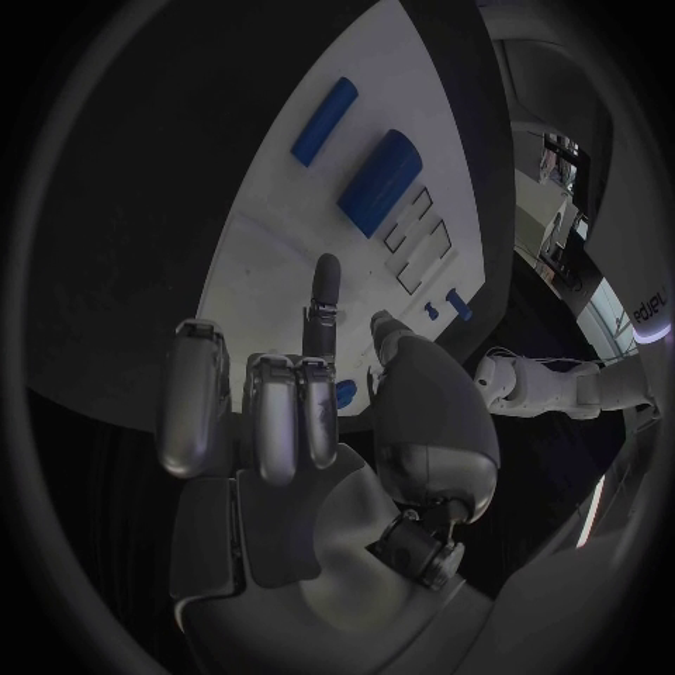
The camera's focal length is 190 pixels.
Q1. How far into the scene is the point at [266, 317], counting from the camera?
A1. Around 6.2 inches.

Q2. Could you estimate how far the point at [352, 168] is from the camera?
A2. Around 4.6 inches.

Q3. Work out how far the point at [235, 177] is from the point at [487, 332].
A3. Around 29.7 inches.

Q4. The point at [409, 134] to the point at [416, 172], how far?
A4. Around 1.6 inches.

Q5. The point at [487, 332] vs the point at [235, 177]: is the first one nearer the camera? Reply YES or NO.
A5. NO.

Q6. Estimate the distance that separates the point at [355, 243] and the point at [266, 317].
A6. Around 3.7 inches.

